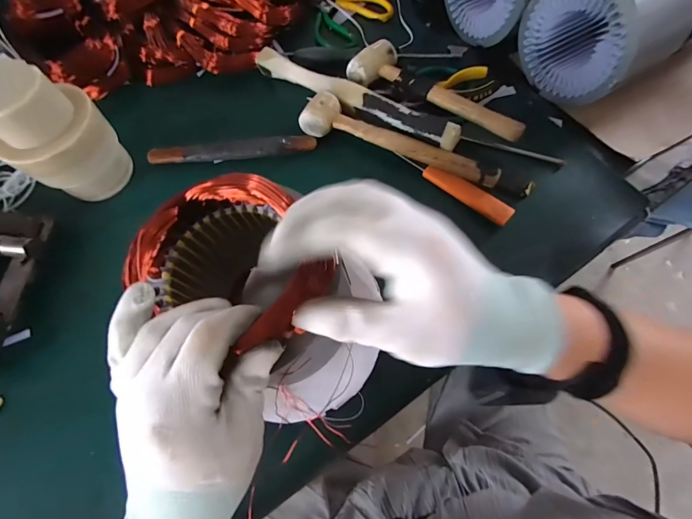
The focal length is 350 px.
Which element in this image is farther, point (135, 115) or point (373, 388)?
point (135, 115)

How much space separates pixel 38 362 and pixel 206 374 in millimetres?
380

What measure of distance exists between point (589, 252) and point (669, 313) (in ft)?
3.398

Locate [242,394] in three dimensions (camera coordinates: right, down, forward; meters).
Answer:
(-0.061, 0.080, 0.211)

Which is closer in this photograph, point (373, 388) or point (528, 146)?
point (373, 388)

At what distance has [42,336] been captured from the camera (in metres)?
0.431

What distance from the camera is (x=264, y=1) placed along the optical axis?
563mm

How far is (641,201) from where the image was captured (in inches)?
16.78

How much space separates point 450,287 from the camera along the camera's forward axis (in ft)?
0.590

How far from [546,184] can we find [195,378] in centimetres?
44.1

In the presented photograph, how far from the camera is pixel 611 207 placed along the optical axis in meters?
0.420

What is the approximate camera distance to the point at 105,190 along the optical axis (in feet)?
1.518

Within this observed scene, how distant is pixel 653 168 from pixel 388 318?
497 millimetres

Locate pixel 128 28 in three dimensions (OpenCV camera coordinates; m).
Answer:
(-0.355, -0.376, 0.566)

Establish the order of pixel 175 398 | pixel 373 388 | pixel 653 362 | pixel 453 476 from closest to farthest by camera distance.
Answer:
pixel 175 398 → pixel 653 362 → pixel 373 388 → pixel 453 476

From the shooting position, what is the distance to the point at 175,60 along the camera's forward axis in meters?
0.545

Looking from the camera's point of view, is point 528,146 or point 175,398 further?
point 528,146

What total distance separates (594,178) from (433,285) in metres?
0.385

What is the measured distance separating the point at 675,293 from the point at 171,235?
1.714 metres

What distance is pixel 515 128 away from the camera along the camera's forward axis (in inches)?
16.35

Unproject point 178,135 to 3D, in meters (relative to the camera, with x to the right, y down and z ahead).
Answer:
(-0.269, -0.200, 0.561)

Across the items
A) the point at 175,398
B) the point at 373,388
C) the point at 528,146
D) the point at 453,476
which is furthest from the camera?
the point at 528,146

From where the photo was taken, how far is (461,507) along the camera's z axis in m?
0.324
